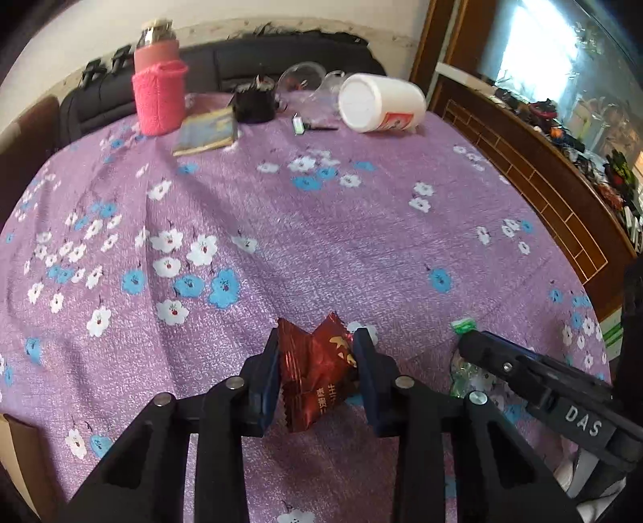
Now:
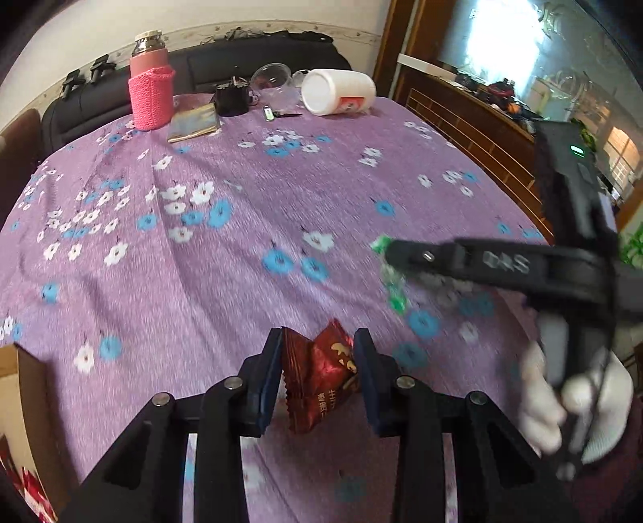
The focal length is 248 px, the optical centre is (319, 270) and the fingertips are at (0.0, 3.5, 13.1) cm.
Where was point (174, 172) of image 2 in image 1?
[171, 208]
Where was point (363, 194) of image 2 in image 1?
[416, 258]
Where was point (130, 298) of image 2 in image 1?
[116, 389]
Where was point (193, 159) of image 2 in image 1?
[198, 187]
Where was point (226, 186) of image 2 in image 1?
[234, 248]
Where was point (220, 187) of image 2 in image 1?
[225, 248]
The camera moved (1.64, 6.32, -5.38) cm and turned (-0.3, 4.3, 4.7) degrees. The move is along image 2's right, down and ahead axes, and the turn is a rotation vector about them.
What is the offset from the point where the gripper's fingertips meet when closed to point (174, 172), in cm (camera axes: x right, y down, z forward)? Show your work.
In image 1: (171, 208)
Lens distortion: too large to triangulate
Depth: about 22.1 cm
Right of the camera: about -15.9 cm
Down from the camera: about -10.7 cm
Offset = (right, down, depth) - fingertips = (-15.9, -10.7, 22.1) - (0.0, 3.5, 13.1) = (-15.9, -14.2, 9.0) cm
Between the fingers? no
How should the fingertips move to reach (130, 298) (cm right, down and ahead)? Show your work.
In image 1: (116, 389)
Lens distortion: too large to triangulate
Depth: about 14.5 cm
Right of the camera: about -14.3 cm
Down from the camera: about 2.1 cm
Offset = (right, down, depth) - fingertips = (-14.3, 2.1, 14.5) - (0.0, 3.5, 13.1) = (-14.3, -1.4, 1.4) cm
Between the fingers? no
